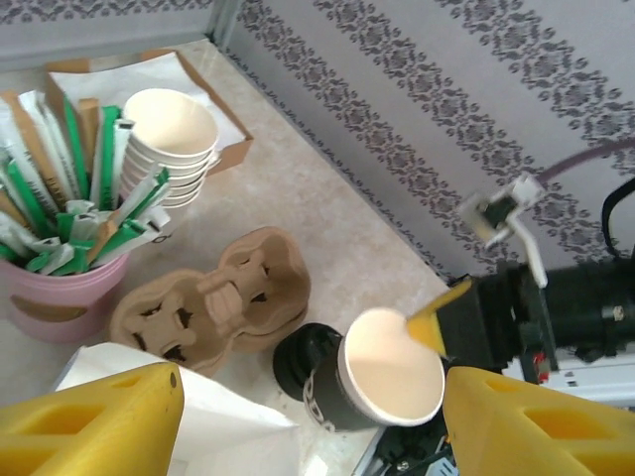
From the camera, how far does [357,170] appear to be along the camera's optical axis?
808 mm

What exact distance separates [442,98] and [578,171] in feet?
0.77

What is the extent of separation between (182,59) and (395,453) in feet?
2.19

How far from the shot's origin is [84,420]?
70 millimetres

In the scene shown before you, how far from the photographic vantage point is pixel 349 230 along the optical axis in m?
0.68

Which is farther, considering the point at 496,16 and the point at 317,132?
the point at 317,132

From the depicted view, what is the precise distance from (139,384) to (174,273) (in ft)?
0.97

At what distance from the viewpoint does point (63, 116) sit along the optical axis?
52.7cm

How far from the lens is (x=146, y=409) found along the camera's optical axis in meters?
0.07

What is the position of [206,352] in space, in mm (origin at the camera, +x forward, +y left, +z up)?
(382, 102, -109)

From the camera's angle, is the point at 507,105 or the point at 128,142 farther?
the point at 507,105

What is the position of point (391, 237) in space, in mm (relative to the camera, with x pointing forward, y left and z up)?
(725, -149, 7)

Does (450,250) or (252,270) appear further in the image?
(450,250)

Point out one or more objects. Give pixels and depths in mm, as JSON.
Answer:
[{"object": "cardboard tray", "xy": [233, 149], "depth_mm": 595}, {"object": "pink pot", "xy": [60, 297], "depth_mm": 312}]

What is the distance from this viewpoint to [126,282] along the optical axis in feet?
1.51

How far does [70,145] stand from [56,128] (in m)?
0.02

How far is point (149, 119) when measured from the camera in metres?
0.38

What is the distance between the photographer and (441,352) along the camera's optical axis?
0.967 feet
